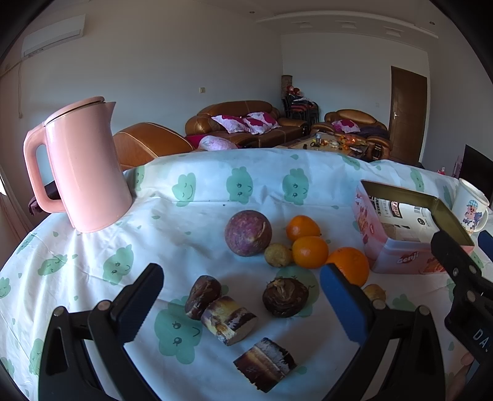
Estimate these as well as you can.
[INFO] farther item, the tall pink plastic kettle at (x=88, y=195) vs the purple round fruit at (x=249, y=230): The tall pink plastic kettle
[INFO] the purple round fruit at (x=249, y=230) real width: 49 millimeters
